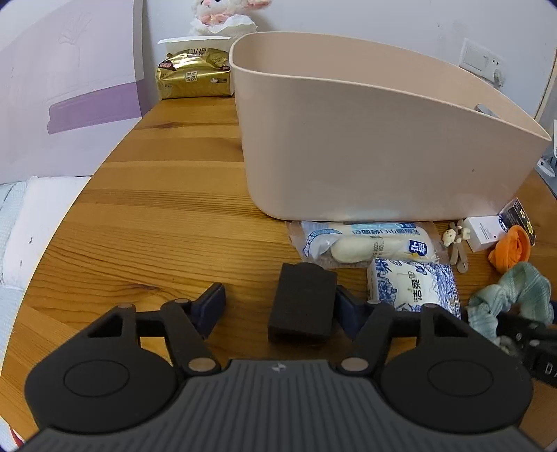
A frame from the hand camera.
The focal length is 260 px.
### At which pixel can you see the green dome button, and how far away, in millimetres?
I don't see a green dome button.

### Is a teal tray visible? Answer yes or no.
no

### Estimate, in the real 3D scene, the distance from the surface at [85, 296] to the black block at [303, 306]. Use a full sentence.
A straight line from the surface at [85, 296] to the black block at [303, 306] would be 162 mm long.

### From where this photo was taken, how far away is the surface at [268, 22]? Use a full sentence.
The distance between the lens and the surface at [268, 22] is 445 mm.

### For this image, determine the depth of the surface at [393, 225]. Use a full sentence.
From where the picture was taken, the surface at [393, 225] is about 186 mm away.

